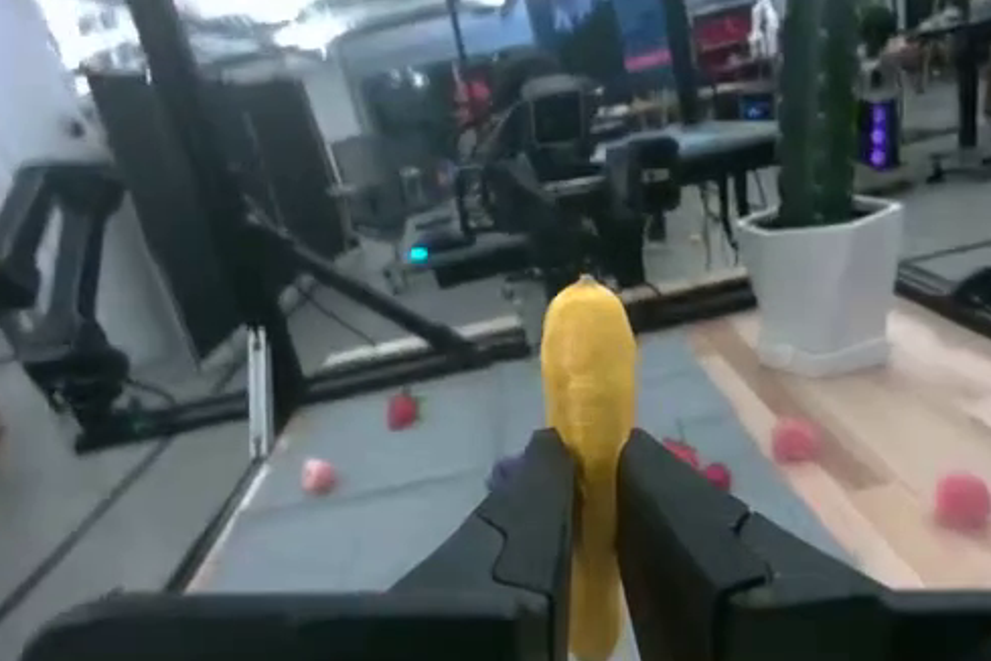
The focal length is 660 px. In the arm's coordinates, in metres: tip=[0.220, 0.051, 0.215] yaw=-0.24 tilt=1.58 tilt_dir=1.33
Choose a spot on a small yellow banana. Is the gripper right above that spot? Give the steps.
Small yellow banana: at (586, 406)
Going straight down, the gripper lands at: (590, 451)
Offset right in the image ≈ 0.001 m
Offset up in the image ≈ -0.008 m, after correcting for the viewing angle (in raw pixels, the point is above the landing spot)
Image right, in the arm's axes = (cos(yaw), sin(yaw)) = (cos(-0.24), sin(-0.24)) = (0.971, -0.238)
Image up, in the arm's axes = (-sin(yaw), cos(yaw)) = (0.238, 0.971)
Move = offset right · image right + offset up · image up = 0.001 · (0.971, -0.238) + (-0.008) · (0.238, 0.971) = (-0.001, -0.008) m
Target = tip + move = (0.220, 0.051) + (-0.001, -0.008) = (0.219, 0.043) m
Distance to move = √((-0.001)² + (-0.008)²) = 0.008 m
Lined up (within 0.02 m)? 0.008 < 0.02, so yes
